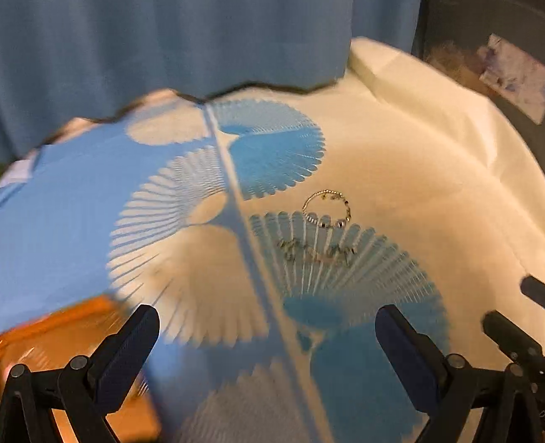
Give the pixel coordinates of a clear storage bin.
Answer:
[519,74]

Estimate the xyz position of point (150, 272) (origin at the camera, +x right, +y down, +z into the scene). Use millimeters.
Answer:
(-123, 51, 235)

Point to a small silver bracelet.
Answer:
[327, 210]

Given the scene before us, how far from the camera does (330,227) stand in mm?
270

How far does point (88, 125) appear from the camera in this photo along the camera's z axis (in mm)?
440

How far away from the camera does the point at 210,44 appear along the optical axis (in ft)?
1.157

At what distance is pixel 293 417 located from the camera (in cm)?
15.7

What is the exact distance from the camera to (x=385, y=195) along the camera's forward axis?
0.302 metres

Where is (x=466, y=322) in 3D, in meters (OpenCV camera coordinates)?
(0.205, 0.102, 0.197)

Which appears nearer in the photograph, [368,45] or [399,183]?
[399,183]

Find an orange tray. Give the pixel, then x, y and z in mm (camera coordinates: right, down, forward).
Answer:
(61, 341), at (-221, 123, 177)

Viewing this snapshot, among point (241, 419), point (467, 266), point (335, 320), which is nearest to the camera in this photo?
point (241, 419)

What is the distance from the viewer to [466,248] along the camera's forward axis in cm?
25.2

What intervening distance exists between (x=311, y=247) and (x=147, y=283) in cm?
16.9

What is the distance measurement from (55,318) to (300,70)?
1.732 feet

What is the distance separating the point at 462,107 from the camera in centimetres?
34.1

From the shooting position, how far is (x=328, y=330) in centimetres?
20.3

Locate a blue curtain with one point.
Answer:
(169,20)

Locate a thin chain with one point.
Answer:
(314, 255)

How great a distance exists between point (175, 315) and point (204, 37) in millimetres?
416

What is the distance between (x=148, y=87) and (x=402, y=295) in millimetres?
560

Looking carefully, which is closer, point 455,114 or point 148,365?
point 148,365
